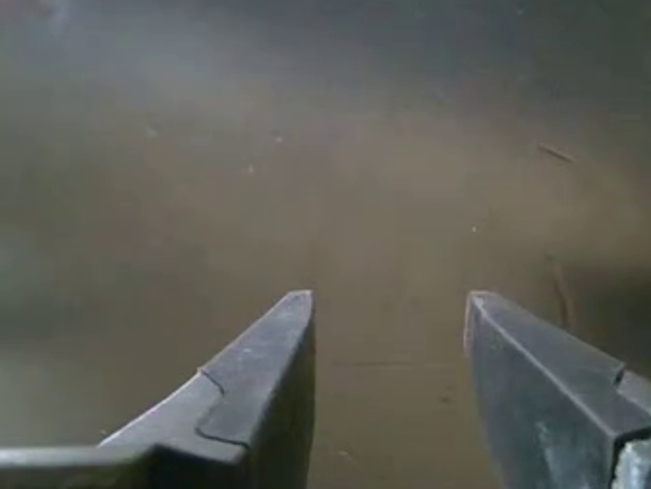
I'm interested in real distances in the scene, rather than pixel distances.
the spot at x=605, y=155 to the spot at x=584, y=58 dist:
1.1 inches
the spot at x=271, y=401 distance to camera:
2.7 inches
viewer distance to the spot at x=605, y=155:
6.6 inches
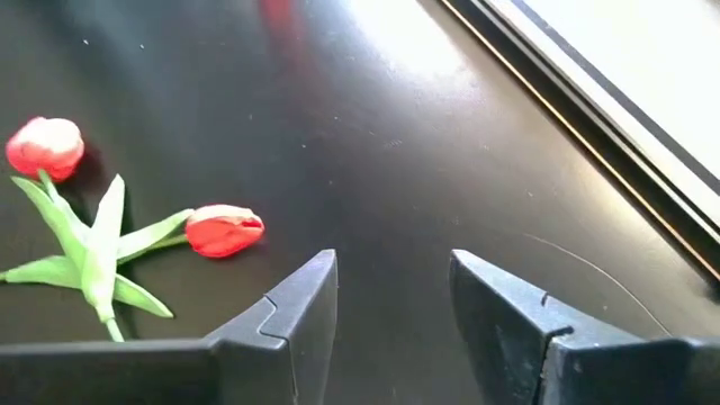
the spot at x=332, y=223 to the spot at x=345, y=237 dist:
0.6 inches
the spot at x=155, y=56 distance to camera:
12.1 inches
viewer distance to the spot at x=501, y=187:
11.7 inches
